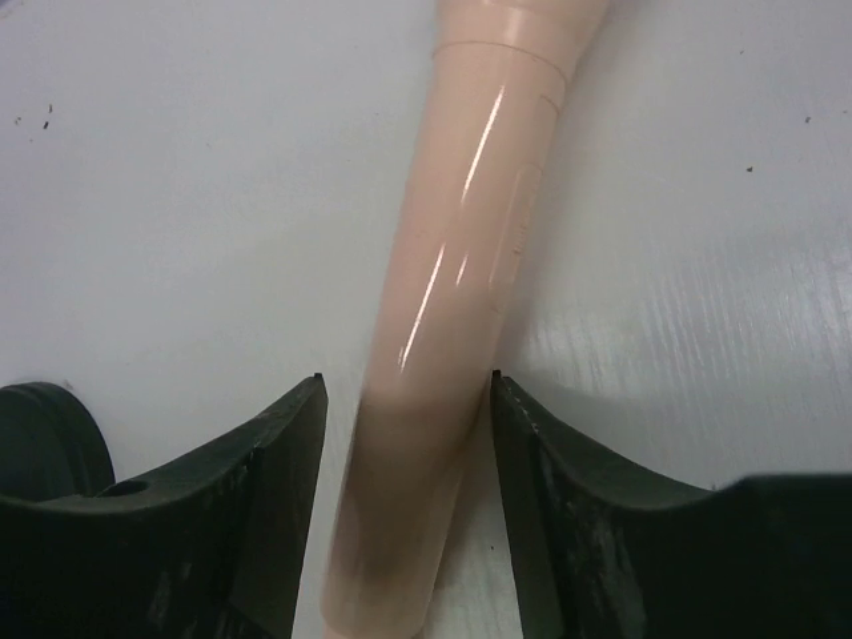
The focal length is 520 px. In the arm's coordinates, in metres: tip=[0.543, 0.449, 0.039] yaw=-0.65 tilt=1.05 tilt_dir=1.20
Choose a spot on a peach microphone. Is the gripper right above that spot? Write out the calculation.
Peach microphone: at (507, 53)
Spot straight below the gripper: (408, 391)
Offset right in the picture ≈ 0.040 m
Offset up in the picture ≈ 0.077 m
Picture right, in the arm's axes = (cos(yaw), sin(yaw)) = (cos(-0.65), sin(-0.65)) = (0.796, -0.605)
Picture up, in the arm's axes = (-sin(yaw), cos(yaw)) = (0.605, 0.796)
Move = offset right × picture right + offset up × picture up = 0.040 × (0.796, -0.605) + 0.077 × (0.605, 0.796) = (0.078, 0.037) m
Goal = tip + move = (0.543, 0.449) + (0.078, 0.037) = (0.621, 0.486) m
Distance to move = √(0.078² + 0.037²) = 0.086 m
Lined up (within 0.02 m)? 0.086 ≥ 0.02, so no
